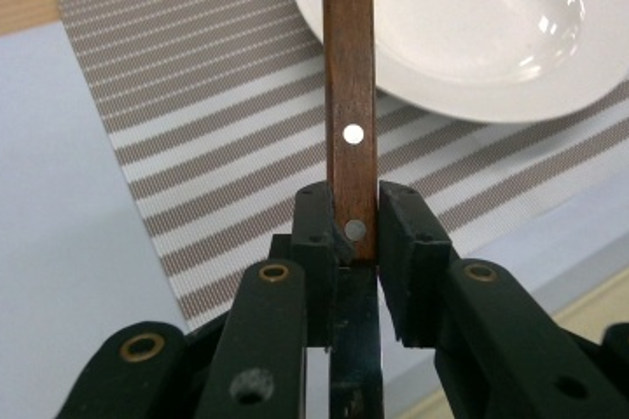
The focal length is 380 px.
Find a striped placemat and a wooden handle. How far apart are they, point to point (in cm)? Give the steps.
Striped placemat: pixel (201, 67), depth ≈ 23.2 cm
Wooden handle: pixel (345, 152), depth ≈ 9.7 cm
Gap in the image plane ≈ 10.7 cm
Depth gap = 23.2 - 9.7 = 13.5 cm
Distance = √(gap in the image plane² + depth gap²) = √(10.7² + 13.5²) = 17.2 cm
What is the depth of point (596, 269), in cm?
20.1
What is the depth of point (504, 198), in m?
0.213
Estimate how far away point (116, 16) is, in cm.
24.4
